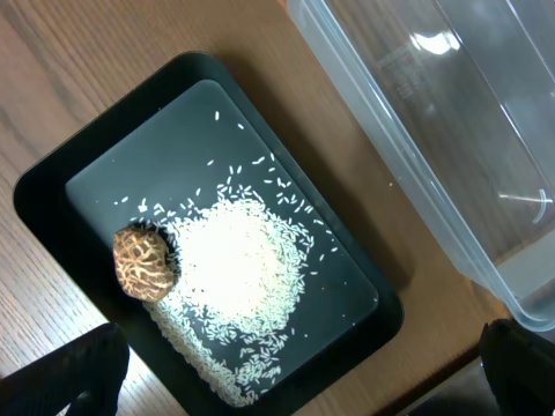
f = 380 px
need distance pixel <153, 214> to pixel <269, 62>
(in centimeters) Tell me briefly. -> Around 16 cm.
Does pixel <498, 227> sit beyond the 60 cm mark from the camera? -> no
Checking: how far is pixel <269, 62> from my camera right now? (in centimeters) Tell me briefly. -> Around 32 cm.
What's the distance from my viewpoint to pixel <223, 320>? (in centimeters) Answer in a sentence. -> It's about 33 cm away.
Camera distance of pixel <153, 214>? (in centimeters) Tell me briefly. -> 33 cm from the camera.
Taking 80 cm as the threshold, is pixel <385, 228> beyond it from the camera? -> no
